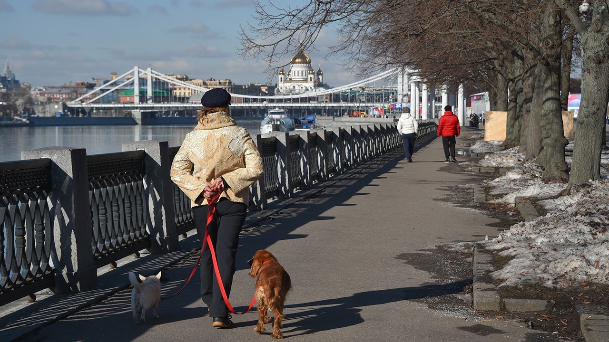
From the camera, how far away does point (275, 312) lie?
489 cm

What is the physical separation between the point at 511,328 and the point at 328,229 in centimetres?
489

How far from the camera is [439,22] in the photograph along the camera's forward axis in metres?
17.3

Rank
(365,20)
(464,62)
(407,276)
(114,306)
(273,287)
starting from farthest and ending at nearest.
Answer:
1. (464,62)
2. (365,20)
3. (407,276)
4. (114,306)
5. (273,287)

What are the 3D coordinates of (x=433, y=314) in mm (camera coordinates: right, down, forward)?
(962, 1072, 5770)

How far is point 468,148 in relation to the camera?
3372 centimetres

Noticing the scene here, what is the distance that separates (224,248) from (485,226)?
233 inches

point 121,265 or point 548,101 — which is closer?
point 121,265

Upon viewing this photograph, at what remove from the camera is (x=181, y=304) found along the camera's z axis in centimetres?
602

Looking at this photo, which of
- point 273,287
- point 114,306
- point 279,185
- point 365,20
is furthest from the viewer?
point 365,20

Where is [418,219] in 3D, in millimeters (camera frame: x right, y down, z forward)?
(1643, 700, 11125)

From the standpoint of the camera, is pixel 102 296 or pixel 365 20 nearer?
pixel 102 296

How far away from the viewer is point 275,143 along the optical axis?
13641 millimetres

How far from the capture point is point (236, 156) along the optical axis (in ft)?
17.1

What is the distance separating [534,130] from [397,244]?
1105cm

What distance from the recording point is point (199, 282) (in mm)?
6762

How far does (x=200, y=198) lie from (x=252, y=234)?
4346 millimetres

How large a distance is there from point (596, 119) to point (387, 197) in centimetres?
398

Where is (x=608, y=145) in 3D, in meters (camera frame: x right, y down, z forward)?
(13.18, -1.12, 33.56)

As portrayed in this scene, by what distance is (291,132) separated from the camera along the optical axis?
1549 cm

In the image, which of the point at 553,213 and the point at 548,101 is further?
the point at 548,101

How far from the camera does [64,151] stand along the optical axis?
6.36 meters

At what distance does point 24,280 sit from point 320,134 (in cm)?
1242
